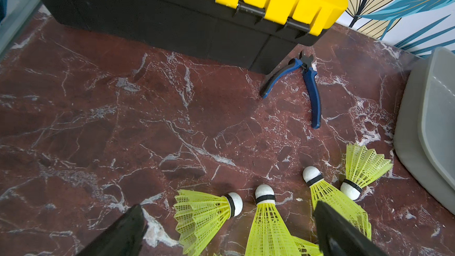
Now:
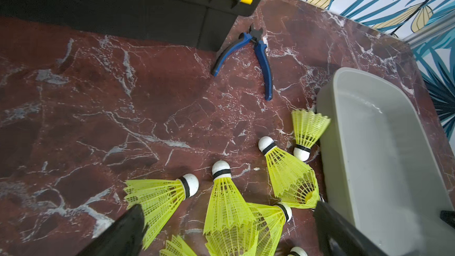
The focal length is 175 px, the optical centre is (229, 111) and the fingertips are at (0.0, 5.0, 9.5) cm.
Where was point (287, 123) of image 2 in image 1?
[334, 155]
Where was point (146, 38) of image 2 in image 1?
[206, 57]
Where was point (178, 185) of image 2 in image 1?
[225, 202]
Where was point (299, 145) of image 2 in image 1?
[351, 182]
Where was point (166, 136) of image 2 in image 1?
[215, 151]
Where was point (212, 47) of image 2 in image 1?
[263, 70]
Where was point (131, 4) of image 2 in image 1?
[203, 28]
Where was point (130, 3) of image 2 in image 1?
[203, 28]
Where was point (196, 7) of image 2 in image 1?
[260, 35]
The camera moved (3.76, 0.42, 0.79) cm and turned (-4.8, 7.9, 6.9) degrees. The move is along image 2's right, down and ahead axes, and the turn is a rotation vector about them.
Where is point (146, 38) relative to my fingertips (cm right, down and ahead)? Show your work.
In image 1: (206, 57)
Lens distortion: small
Without the rotation = (206, 57) rotated by (4.8, -7.9, -6.9) degrees = (172, 43)
Shift in x = 172 - 146 = 26 px
Pixels from centre = 172 - 229 = -57 px
Depth = (focal length * move right - pixels from centre * move ahead) / shift = (175 * 3.76 - (-57) * 0.79) / 26 = (658 - (-45.03)) / 26 = 703.03 / 26 = 27.0 cm
Right of the camera: about -12.8 cm
Down from the camera: about -10.5 cm
Offset = (right, down, depth) - fingertips = (-12.8, -10.5, 27.0) - (0.0, 5.0, 9.5) = (-12.8, -15.5, 17.5) cm
Would closing now pinch that exact spot? no
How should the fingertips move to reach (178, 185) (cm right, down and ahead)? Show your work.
In image 1: (225, 202)
Lens distortion: small
Without the rotation = (225, 202) rotated by (4.8, -7.9, -6.9) degrees = (211, 186)
Shift in x = 211 - 178 = 33 px
Pixels from centre = 211 - 229 = -18 px
Depth = (focal length * move right - pixels from centre * move ahead) / shift = (175 * 3.76 - (-18) * 0.79) / 33 = (658 - (-14.22)) / 33 = 672.22 / 33 = 20.4 cm
Right of the camera: about -5.9 cm
Down from the camera: about 8.1 cm
Offset = (right, down, depth) - fingertips = (-5.9, 8.1, 20.4) - (0.0, 5.0, 9.5) = (-5.9, 3.1, 10.9) cm
Would closing now pinch that exact spot? no
